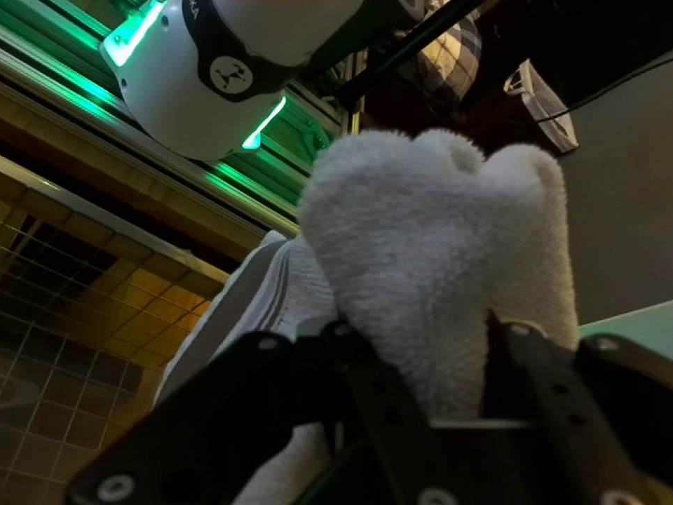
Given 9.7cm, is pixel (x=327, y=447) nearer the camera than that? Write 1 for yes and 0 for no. 0
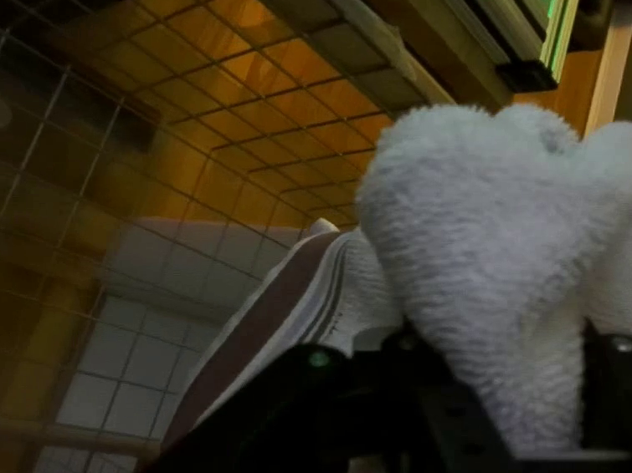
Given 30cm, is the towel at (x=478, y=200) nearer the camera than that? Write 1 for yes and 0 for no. 1
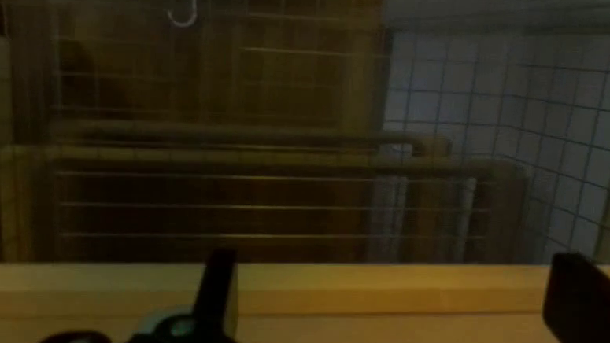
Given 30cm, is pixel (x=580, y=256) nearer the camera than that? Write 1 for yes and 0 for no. 1
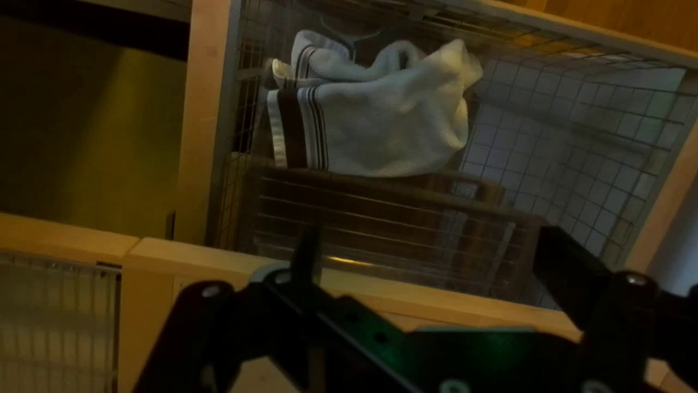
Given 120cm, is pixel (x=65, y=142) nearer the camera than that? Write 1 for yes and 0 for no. 1
